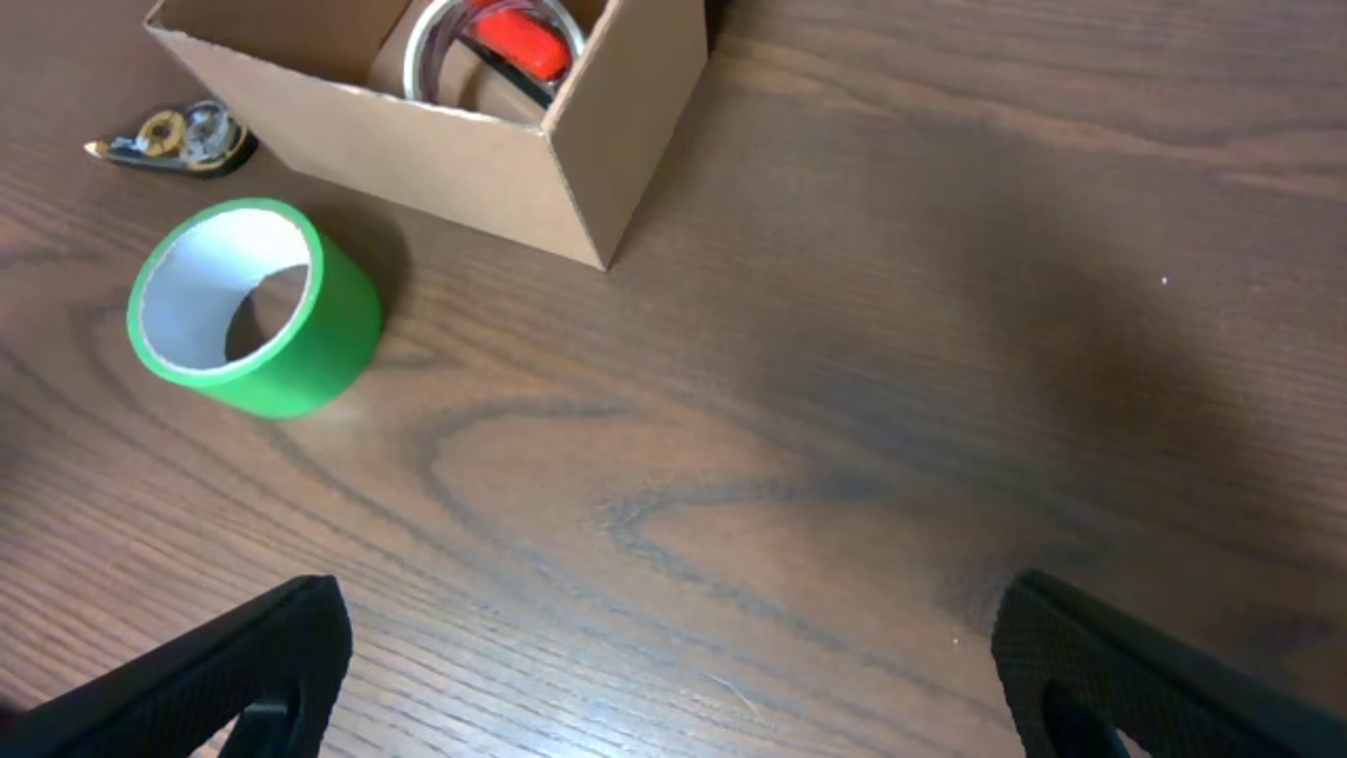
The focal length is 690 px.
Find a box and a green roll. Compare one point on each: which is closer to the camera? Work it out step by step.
Box: pixel (539, 182), depth: about 26.1 cm
Green roll: pixel (249, 238), depth: about 31.6 cm
Depths: 26.1 < 31.6
Closer to the camera: box
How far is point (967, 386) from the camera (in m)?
0.285
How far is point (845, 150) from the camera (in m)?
0.331
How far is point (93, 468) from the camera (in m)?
0.322
